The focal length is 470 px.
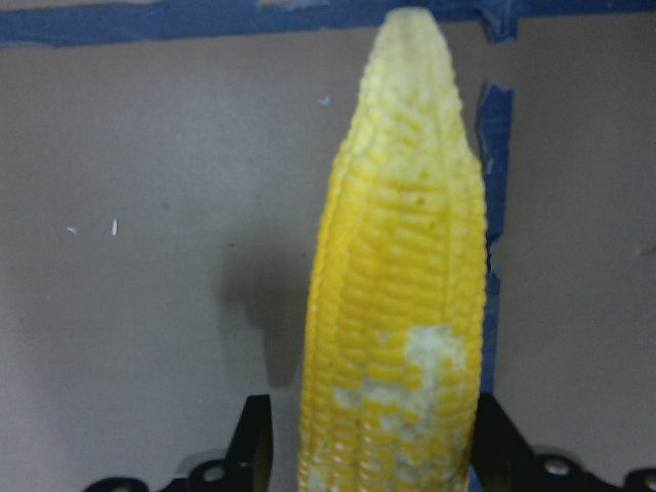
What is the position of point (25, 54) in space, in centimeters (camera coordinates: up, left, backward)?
(5.5, 8.8, -13.6)

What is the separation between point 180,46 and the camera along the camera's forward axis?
0.135 meters

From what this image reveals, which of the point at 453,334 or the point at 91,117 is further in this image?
the point at 91,117

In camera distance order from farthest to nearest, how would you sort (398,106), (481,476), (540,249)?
(540,249) > (481,476) > (398,106)

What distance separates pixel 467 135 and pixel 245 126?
6.7 cm

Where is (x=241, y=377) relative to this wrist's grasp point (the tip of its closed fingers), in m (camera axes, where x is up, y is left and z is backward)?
(0.011, 0.045, -0.010)

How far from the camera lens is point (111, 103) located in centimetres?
14.0

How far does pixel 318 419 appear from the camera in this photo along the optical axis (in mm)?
121

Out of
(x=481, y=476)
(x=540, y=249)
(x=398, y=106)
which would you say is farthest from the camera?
(x=540, y=249)

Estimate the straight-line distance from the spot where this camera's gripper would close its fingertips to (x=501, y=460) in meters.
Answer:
0.048

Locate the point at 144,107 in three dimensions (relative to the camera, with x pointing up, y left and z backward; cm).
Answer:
(4.1, 5.6, -14.0)

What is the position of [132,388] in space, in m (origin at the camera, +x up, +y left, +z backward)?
(-0.052, 0.073, -0.172)

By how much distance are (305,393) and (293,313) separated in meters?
0.040

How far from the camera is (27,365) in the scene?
17.0 cm

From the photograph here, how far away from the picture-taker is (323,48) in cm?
13.5

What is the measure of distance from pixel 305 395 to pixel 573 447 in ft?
0.387

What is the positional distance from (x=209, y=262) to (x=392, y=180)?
7.8cm

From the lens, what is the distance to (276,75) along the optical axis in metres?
0.137

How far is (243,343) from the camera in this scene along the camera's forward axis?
166 mm

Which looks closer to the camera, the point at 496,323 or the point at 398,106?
the point at 398,106

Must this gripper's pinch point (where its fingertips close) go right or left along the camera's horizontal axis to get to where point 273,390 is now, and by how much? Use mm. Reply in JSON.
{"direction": "left", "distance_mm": 33}

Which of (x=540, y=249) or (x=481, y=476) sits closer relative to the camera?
(x=481, y=476)

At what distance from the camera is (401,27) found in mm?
108

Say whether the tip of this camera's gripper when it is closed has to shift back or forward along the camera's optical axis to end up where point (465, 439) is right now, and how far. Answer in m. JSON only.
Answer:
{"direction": "back", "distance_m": 0.033}

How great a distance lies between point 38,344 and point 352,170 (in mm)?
134

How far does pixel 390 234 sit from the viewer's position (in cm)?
10.4

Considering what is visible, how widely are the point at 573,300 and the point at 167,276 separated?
0.137 meters
